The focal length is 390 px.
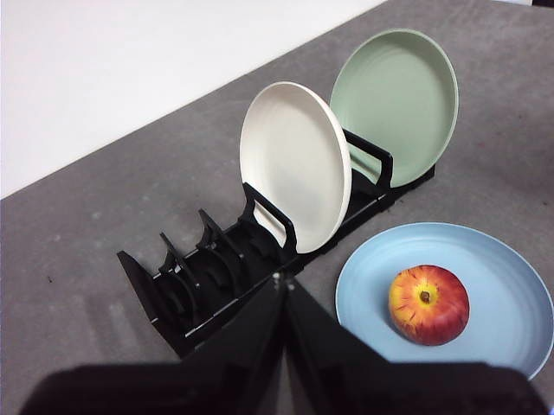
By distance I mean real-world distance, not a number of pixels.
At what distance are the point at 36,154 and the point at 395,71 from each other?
63.3 cm

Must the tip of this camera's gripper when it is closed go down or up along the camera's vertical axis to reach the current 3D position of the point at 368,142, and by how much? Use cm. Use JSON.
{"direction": "up", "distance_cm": 10.9}

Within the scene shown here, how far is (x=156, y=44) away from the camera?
2.434 feet

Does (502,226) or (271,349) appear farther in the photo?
(502,226)

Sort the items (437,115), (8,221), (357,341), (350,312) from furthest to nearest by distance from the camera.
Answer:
(8,221) → (437,115) → (350,312) → (357,341)

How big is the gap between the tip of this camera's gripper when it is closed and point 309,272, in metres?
0.346

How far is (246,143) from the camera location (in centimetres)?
51.4

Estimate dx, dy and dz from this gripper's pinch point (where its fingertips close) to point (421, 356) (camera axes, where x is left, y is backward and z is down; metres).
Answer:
(-0.129, -0.238, 0.113)

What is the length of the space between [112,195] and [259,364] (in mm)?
641

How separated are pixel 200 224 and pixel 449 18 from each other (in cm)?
73.2

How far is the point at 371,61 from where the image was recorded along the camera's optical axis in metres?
0.515

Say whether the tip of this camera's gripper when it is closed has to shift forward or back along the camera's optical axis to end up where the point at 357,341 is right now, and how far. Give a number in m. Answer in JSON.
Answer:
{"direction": "back", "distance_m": 0.045}

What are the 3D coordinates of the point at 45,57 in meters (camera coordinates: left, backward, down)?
(0.390, -0.646, -0.247)

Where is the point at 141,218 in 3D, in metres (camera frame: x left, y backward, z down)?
(0.217, -0.602, 0.016)

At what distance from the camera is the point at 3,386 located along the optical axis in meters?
0.443

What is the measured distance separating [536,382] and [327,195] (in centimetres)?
25.0

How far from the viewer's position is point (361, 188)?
514 millimetres

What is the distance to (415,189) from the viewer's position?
53.6cm

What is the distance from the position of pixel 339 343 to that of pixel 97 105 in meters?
0.775

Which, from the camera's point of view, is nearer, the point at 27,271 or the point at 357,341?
the point at 357,341

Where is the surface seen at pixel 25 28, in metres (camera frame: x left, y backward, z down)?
(0.399, -0.608, -0.278)

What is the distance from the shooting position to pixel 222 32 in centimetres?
80.7

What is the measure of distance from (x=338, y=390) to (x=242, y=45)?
2.877 ft

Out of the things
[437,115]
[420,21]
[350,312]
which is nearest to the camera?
[350,312]

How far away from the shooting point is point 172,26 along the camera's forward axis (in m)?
0.742

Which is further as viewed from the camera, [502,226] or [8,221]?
[8,221]

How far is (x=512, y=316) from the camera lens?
14.85 inches
